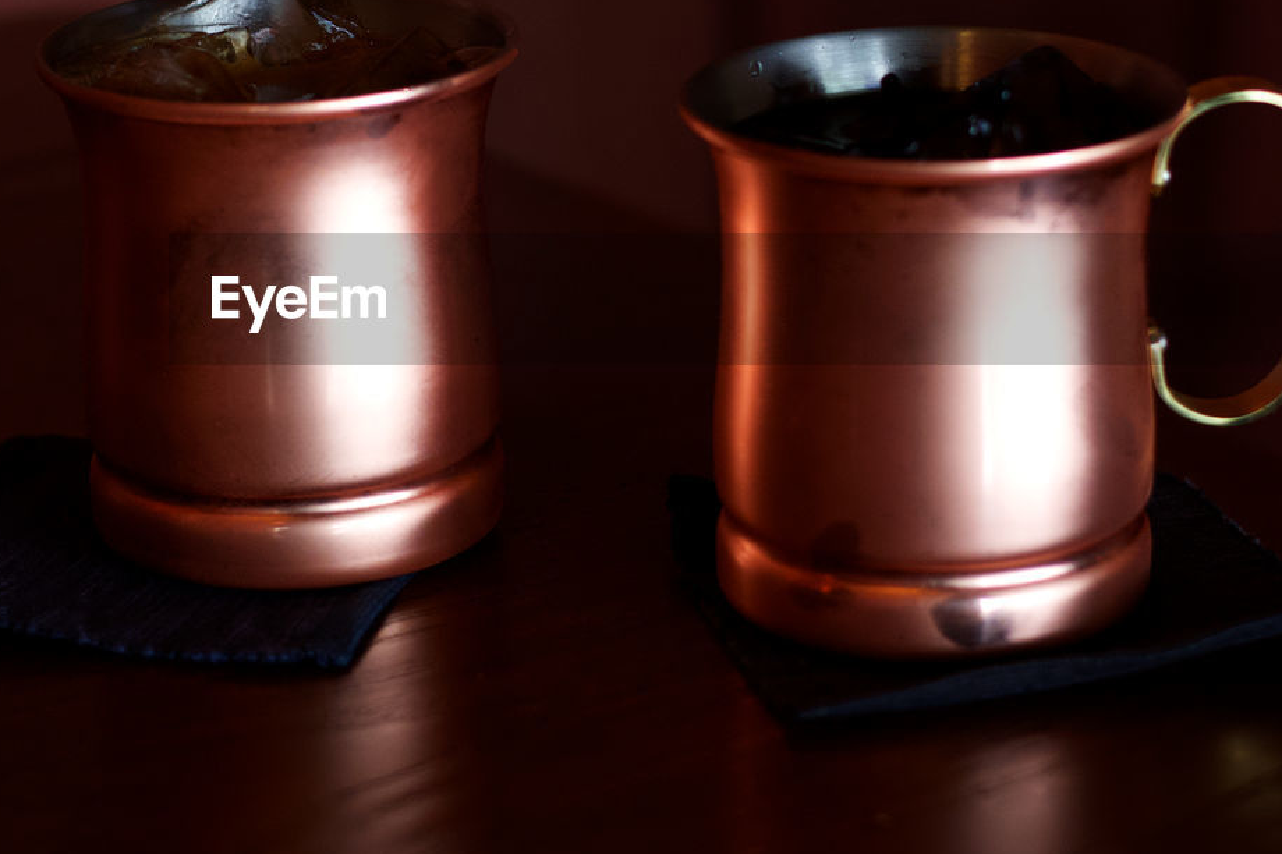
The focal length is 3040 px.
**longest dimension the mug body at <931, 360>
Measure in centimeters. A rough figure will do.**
10 centimeters

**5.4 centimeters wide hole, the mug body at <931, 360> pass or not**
no

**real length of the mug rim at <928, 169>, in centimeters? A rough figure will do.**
8 centimeters

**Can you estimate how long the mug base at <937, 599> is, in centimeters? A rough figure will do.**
7 centimeters

